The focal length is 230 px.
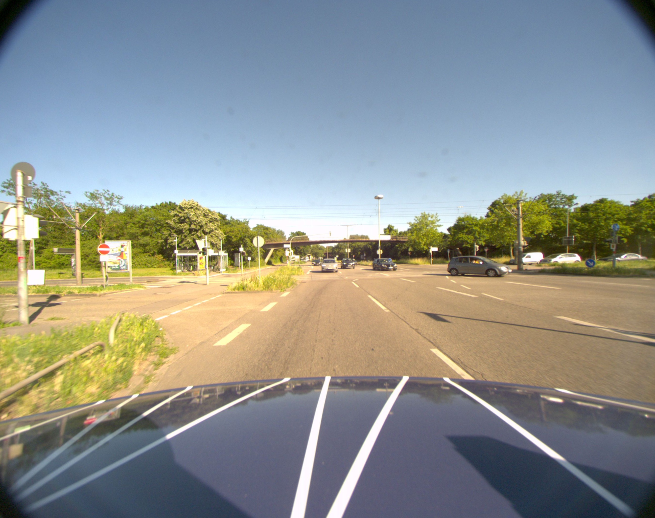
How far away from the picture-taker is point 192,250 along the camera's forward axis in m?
34.5

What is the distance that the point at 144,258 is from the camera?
114ft

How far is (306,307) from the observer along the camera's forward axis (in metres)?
8.25

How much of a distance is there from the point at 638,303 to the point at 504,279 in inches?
339

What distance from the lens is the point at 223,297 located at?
36.9ft

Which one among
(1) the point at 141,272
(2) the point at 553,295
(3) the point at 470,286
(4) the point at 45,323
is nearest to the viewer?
(4) the point at 45,323

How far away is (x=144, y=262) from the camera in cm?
3422

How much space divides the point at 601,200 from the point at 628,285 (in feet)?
185

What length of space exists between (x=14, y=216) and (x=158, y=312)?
418cm

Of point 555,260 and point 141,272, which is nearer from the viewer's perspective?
point 555,260

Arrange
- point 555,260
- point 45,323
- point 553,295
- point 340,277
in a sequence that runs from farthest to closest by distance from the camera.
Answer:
1. point 555,260
2. point 340,277
3. point 553,295
4. point 45,323

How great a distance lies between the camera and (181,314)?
7.72 m

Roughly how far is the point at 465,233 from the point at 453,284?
47.8m

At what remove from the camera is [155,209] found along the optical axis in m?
42.2

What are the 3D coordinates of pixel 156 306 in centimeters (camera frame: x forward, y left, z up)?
(900, 675, -178)

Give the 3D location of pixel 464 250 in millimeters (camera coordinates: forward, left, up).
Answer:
(66112, -38929, 3273)

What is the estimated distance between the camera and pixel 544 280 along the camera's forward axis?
14326 mm

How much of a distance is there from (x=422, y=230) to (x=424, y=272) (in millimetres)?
25307

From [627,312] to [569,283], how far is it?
8.17 m

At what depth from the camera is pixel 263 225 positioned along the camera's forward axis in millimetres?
61954

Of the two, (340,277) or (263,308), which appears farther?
(340,277)

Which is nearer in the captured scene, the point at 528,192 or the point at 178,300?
the point at 178,300

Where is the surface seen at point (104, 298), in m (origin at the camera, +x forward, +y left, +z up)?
(11.30, 11.04, -1.82)
